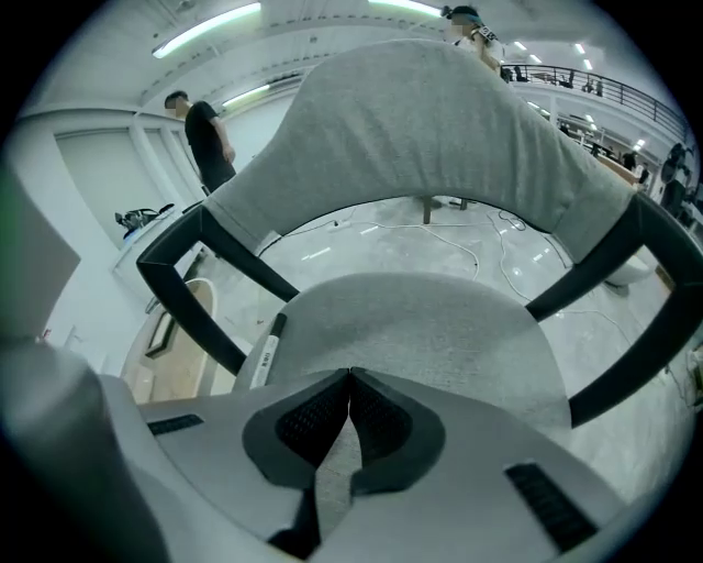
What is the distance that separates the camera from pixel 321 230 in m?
1.39

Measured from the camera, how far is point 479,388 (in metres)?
0.13

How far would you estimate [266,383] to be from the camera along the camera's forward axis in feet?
0.59

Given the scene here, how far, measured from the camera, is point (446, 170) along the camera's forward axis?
20.3 centimetres

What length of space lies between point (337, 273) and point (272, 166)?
0.78 m

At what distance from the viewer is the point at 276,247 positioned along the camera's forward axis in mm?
1400

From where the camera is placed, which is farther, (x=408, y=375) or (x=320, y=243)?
(x=320, y=243)

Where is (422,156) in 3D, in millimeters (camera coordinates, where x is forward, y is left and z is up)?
(204, -108, 200)

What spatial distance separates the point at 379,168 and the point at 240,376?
0.39 metres

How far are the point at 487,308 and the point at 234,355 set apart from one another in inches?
14.61

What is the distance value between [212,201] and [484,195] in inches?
15.08

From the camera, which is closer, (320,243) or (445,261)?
(445,261)

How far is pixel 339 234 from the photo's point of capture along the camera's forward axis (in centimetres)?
126.5

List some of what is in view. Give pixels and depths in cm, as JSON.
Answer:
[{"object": "black cap", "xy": [278, 326], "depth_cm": 23.1}, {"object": "grey chair", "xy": [439, 319], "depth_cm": 19.7}]

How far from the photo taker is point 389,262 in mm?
936

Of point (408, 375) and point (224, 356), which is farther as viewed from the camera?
point (224, 356)

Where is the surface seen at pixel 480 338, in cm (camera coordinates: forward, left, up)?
(16.5, -15.4, -5.9)

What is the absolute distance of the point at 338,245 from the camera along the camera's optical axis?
3.829 feet
